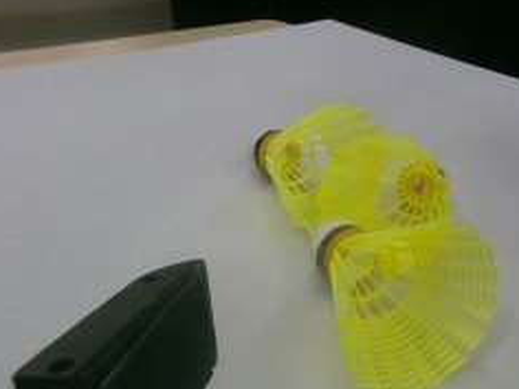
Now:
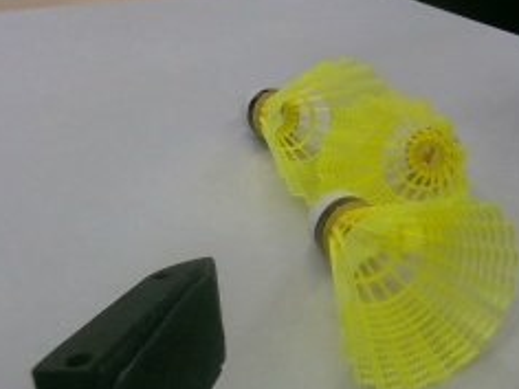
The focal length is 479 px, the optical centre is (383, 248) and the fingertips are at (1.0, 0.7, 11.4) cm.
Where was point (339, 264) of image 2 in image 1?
[338, 284]
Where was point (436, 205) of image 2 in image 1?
[423, 229]
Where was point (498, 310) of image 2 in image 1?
[481, 323]
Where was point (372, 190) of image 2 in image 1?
[368, 219]
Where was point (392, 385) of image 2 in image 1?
out of view
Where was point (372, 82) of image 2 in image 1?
[366, 123]
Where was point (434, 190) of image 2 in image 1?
[425, 217]
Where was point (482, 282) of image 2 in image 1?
[467, 298]
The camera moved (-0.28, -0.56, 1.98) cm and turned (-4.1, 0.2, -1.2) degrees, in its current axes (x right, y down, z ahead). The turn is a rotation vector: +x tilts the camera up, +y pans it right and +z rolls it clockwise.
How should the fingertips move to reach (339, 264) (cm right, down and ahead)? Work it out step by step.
In image 1: (338, 284)
Lens distortion: small, but the point shifts too little to triangulate reliably
Depth: about 15.5 cm
Right of the camera = (x - centre x) * depth / focal length = (339 - 383) * 15.5 / 479 = -1.4 cm
Down from the camera = (y - centre y) * depth / focal length = (264 - 248) * 15.5 / 479 = 0.5 cm
Offset = (right, down, depth) - fingertips = (-1.4, 0.5, 15.5) - (1.0, 0.7, 11.4) = (-2.4, -0.2, 4.1) cm
Is that point where the fingertips would close? no
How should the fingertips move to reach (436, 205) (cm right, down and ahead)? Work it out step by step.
In image 1: (423, 229)
Lens distortion: small
Corrected for the turn = (423, 229) rotated by (4.1, -0.2, 1.2) degrees = (422, 195)
Disparity in x = 422 - 436 = -14 px
Pixels from centre = 422 - 383 = 39 px
Depth = (focal length * move right - pixels from centre * move ahead) / disparity = (479 * (-0.28) - 39 * 1.98) / (-14) = (-134.12 - 77.22) / (-14) = -211.34 / (-14) = 15.1 cm
Right of the camera = (x - centre x) * depth / focal length = (436 - 383) * 15.1 / 479 = 1.7 cm
Down from the camera = (y - centre y) * depth / focal length = (205 - 248) * 15.1 / 479 = -1.4 cm
Offset = (right, down, depth) - fingertips = (1.7, -1.4, 15.1) - (1.0, 0.7, 11.4) = (0.7, -2.1, 3.7) cm
Is that point where the fingertips would close? no
